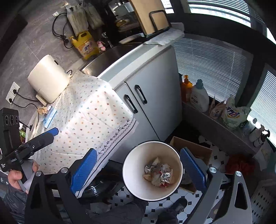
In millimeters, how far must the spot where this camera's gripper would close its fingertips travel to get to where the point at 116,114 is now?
280

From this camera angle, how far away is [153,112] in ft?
1.962

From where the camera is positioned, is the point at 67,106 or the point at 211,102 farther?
the point at 211,102

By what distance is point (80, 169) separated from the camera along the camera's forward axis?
0.071 m

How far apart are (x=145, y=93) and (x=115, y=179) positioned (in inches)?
27.72

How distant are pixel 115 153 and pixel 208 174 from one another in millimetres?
568

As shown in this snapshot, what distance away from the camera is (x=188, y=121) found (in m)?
0.937

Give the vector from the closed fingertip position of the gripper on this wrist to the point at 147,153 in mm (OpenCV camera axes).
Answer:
(43, 129, 352)

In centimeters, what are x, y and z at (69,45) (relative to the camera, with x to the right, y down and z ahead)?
(-50.1, -52.6, 51.4)

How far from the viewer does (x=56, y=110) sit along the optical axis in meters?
0.396

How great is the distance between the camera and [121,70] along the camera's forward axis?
33.2cm

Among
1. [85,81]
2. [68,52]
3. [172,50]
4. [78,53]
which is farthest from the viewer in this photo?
[78,53]

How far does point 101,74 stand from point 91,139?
0.255m

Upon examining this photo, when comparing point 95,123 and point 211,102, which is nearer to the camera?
point 95,123

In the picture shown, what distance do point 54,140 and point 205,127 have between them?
3.326ft

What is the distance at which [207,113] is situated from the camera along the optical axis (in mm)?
666

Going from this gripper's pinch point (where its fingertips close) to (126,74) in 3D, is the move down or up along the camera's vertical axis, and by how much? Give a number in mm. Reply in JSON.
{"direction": "up", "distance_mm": 189}

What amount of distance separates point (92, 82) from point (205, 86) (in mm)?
703

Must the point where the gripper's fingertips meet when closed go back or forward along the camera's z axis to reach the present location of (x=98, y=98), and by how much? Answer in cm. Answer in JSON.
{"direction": "forward", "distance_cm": 19.1}

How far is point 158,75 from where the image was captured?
473 mm

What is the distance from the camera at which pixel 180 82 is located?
0.679 metres

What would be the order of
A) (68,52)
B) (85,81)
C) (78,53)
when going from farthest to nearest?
(78,53) → (68,52) → (85,81)

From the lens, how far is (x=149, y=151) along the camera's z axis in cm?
47.2

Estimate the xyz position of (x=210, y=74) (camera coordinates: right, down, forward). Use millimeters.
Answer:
(463, -277, 514)

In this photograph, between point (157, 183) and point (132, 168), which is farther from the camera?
point (157, 183)

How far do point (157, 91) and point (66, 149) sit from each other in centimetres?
49.4

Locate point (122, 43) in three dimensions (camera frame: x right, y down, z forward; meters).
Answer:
(-0.071, -0.341, 0.390)
